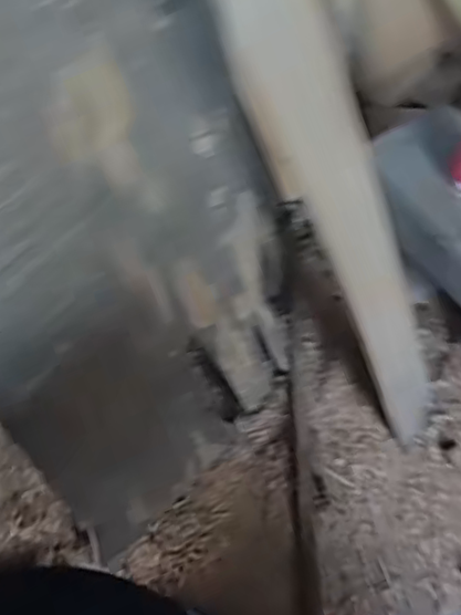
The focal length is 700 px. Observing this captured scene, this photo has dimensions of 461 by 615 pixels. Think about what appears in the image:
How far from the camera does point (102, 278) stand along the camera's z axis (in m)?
0.624

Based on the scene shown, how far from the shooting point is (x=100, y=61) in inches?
21.41

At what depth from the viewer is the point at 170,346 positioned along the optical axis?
0.757 meters

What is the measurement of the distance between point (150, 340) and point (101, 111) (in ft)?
0.844

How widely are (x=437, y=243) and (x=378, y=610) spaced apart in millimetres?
458

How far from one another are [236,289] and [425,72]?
68.5cm

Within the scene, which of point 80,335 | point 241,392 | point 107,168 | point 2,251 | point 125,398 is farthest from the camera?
point 241,392

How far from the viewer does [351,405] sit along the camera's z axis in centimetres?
96.0

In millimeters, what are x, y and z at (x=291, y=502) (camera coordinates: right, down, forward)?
(75, 241, 892)

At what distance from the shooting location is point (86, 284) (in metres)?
0.612

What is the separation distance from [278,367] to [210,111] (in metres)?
0.417

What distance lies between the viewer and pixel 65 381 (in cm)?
65.0

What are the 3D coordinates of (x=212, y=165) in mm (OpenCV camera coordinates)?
(-18, -141, 684)

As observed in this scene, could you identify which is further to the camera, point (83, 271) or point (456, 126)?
point (456, 126)

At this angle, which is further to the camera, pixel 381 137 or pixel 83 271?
pixel 381 137

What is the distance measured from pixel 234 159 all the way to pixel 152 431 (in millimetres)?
313

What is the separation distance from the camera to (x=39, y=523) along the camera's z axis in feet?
2.833

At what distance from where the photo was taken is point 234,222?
0.754 meters

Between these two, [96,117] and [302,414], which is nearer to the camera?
[96,117]

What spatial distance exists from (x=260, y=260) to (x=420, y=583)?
0.433 metres

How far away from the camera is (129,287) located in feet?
2.175

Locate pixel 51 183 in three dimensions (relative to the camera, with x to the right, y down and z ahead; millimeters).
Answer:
(-141, -98, 540)

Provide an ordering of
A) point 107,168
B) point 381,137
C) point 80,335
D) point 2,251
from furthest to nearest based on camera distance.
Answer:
point 381,137 > point 80,335 > point 107,168 > point 2,251
